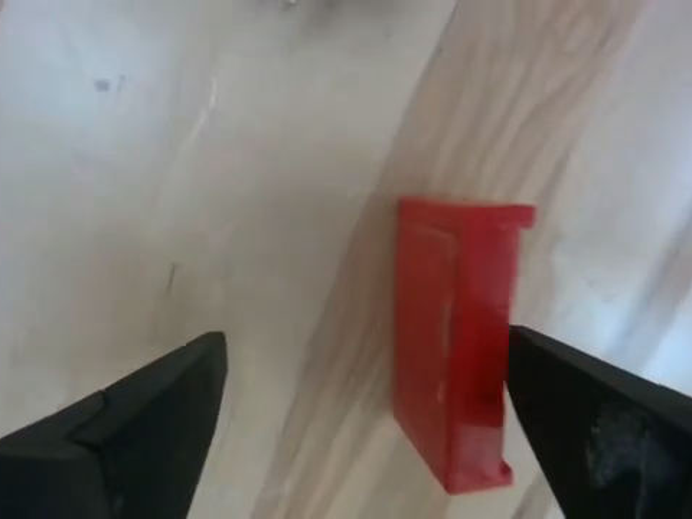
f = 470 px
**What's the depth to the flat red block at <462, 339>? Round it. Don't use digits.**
Four inches

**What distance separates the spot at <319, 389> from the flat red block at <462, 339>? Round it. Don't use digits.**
Two inches

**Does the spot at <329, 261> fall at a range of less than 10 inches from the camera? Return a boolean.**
True

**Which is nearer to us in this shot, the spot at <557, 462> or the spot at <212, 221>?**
The spot at <557, 462>

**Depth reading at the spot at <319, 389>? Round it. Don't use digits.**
Five inches

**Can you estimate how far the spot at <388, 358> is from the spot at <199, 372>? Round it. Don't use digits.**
Two inches

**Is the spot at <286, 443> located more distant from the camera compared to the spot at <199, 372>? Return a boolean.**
True

